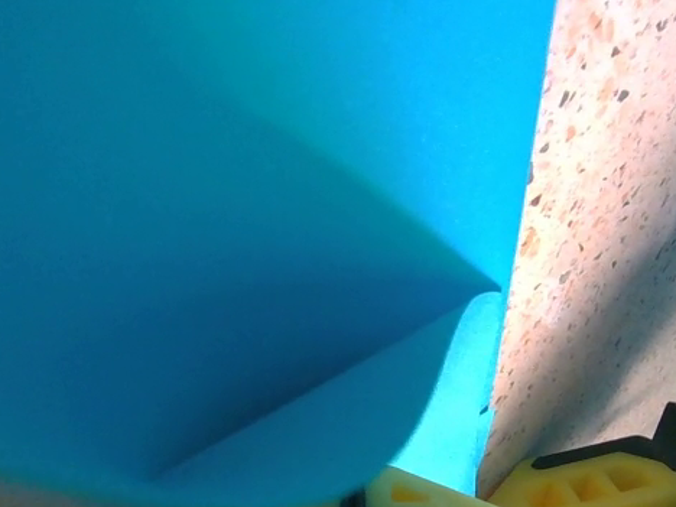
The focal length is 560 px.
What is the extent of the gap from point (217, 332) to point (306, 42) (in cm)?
3.1

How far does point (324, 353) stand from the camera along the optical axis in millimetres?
73

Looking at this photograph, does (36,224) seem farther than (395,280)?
No

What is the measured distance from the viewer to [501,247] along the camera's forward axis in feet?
0.306

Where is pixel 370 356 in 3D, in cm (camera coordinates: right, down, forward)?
(0.5, 1.5, 8.0)

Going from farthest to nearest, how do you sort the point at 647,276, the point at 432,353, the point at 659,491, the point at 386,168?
the point at 647,276 → the point at 659,491 → the point at 432,353 → the point at 386,168

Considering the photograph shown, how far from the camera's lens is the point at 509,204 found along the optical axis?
0.292 feet

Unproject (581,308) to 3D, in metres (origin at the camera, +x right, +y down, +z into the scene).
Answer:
(0.061, 0.014, 0.139)

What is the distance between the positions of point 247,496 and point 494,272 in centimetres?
5.3

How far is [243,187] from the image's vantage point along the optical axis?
5.5 centimetres

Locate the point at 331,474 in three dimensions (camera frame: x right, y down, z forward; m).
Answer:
(-0.001, 0.032, 0.080)

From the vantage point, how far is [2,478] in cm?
5.1

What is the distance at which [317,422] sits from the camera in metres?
0.078

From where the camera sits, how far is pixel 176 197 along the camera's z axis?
2.00 inches

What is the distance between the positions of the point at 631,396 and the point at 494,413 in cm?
14.0

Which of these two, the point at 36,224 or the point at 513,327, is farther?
the point at 513,327

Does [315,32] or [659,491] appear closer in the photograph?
[315,32]

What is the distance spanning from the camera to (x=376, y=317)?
7.7 centimetres

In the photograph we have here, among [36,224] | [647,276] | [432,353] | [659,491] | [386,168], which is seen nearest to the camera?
[36,224]

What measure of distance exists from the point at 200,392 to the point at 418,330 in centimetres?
3.7

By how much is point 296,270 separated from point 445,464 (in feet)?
0.235

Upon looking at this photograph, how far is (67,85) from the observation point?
0.041 m

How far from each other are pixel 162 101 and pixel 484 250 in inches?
2.31
